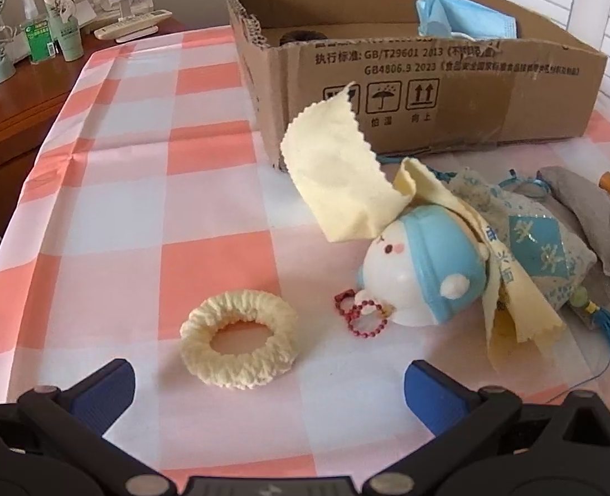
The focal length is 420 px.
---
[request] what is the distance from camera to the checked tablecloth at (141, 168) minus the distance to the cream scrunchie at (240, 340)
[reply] Just about 7.9 centimeters.
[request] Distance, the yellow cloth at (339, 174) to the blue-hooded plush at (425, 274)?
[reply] It comes to 5.0 centimeters.
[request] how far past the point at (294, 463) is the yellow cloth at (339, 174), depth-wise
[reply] Looks like 2.7 centimeters.
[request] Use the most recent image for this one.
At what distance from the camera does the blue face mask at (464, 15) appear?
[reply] The depth is 31.1 centimeters.
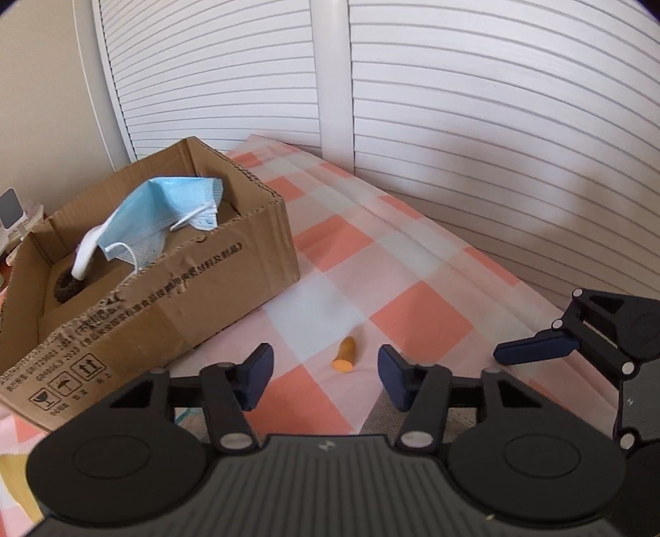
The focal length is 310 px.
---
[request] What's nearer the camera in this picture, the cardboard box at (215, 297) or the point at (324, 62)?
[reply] The cardboard box at (215, 297) is closer.
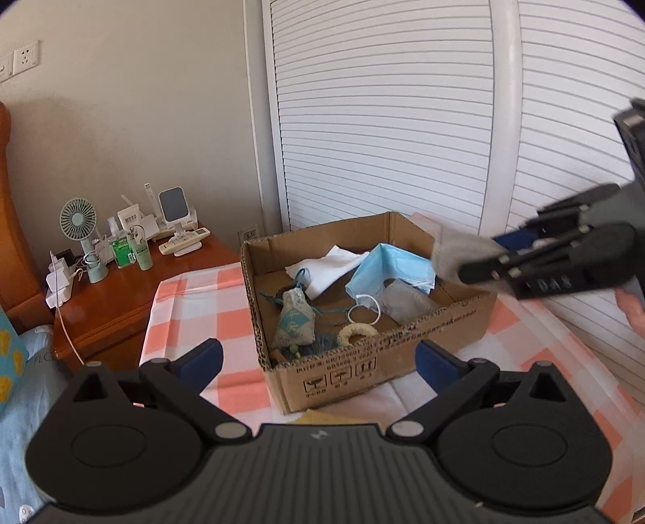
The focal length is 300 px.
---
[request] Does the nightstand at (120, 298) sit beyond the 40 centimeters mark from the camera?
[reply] Yes
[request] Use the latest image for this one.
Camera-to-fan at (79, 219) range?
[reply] Looks like 54.1 centimeters.
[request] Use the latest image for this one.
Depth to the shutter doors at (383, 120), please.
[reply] Looks like 61.3 centimeters.
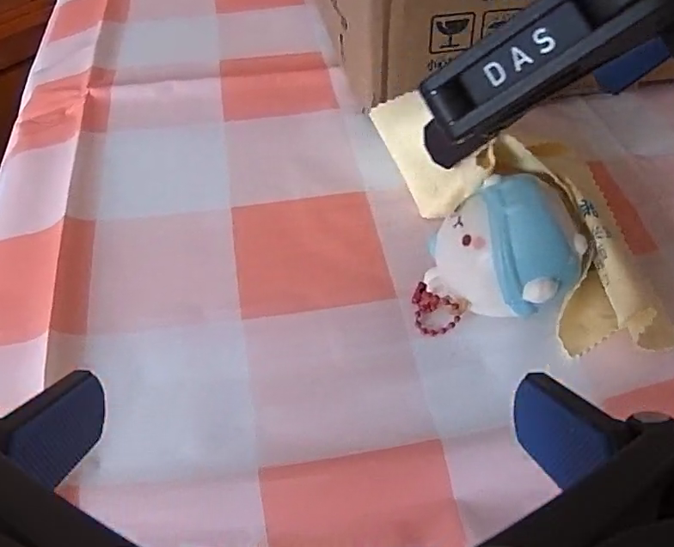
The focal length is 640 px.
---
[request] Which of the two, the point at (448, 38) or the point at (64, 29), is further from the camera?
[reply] The point at (64, 29), by depth.
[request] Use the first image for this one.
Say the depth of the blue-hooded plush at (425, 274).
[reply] Looks like 14.2 centimeters.
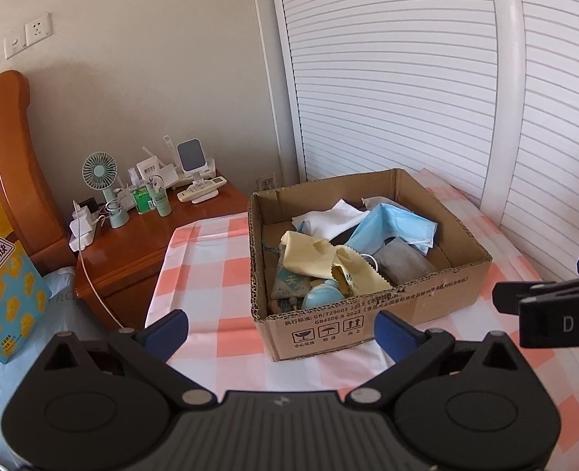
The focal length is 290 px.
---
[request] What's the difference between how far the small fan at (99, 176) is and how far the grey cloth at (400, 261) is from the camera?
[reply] Something like 29.7 centimeters.
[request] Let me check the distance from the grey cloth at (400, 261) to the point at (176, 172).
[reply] Roughly 70.9 centimeters in a straight line.
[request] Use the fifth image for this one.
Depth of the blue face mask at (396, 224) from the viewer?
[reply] The blue face mask at (396, 224) sits about 37.1 centimeters away.
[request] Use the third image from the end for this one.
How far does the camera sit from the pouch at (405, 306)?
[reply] It's roughly 34.1 centimeters from the lens.
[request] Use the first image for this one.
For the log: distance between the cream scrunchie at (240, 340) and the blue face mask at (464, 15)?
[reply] It's about 33.4 centimeters.
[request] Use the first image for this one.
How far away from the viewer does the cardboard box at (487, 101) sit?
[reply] Roughly 23.0 centimeters from the viewpoint.
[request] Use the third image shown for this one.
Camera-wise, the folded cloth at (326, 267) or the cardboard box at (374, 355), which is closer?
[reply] Pretty sure it's the cardboard box.
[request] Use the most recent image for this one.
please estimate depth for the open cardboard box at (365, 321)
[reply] I'd say 26.0 centimeters.
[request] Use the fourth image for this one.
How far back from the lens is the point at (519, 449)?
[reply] Looks like 18.7 centimeters.
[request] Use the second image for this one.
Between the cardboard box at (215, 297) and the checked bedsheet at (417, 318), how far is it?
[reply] roughly 13.8 centimeters
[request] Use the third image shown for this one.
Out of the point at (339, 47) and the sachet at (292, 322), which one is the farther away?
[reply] The farther one is the point at (339, 47).
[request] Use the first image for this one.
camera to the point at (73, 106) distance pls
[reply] About 31.3 centimeters from the camera.
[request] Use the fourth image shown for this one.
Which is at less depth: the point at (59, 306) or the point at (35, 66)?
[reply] It's the point at (59, 306).
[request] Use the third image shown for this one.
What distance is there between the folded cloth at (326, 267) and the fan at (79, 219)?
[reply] It comes to 61.4 centimeters.
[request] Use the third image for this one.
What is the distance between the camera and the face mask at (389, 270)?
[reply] Approximately 40.3 centimeters.
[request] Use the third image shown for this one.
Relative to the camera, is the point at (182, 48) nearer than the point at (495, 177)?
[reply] No
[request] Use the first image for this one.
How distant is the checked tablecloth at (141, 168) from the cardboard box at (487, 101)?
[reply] I get 21.9 centimeters.
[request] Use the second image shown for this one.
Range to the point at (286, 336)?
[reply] Estimated at 21.1 centimeters.
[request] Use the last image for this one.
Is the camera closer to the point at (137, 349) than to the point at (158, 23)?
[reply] Yes
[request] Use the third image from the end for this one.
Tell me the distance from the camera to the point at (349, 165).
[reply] Around 75.9 centimeters.
